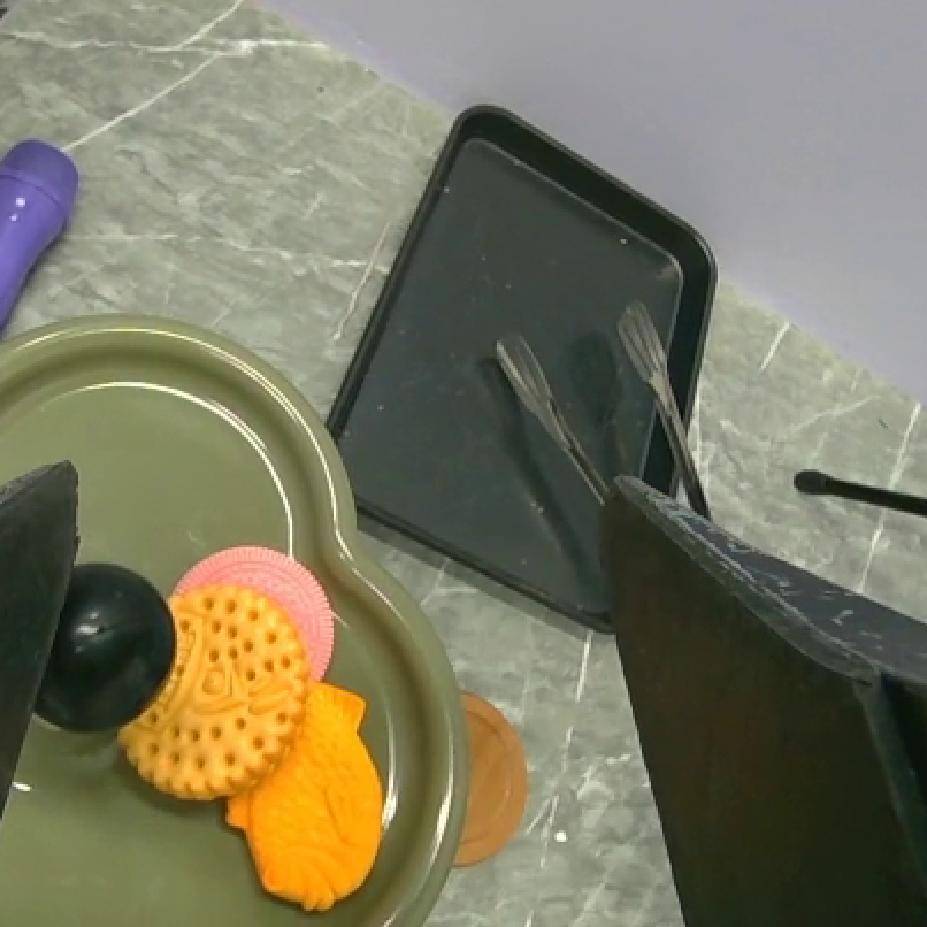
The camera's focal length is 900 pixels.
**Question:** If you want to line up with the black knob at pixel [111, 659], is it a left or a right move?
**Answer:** left

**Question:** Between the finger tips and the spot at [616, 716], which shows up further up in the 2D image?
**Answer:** the finger tips

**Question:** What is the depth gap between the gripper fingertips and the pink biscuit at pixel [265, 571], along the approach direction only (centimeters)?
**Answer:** 2.9 cm

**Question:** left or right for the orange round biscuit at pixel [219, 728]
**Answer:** left

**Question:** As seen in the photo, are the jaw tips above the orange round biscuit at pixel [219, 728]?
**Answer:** yes

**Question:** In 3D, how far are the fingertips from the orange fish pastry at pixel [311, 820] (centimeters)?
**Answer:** 10.3 cm

